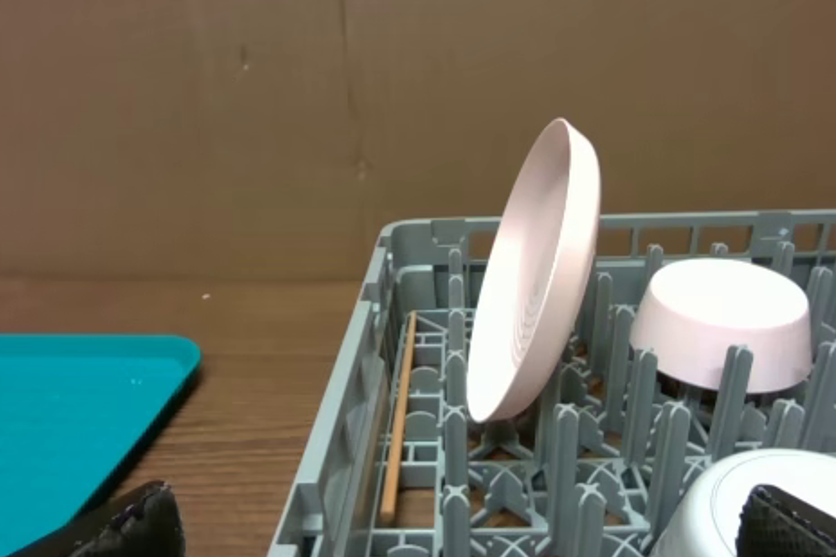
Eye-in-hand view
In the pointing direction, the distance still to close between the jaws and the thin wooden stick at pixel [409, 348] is 32.7 cm.
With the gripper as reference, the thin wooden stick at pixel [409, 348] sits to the left.
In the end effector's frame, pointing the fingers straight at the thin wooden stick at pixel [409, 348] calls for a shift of 4.0 cm left and 15.2 cm down.
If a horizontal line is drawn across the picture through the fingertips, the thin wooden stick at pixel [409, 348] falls above it.
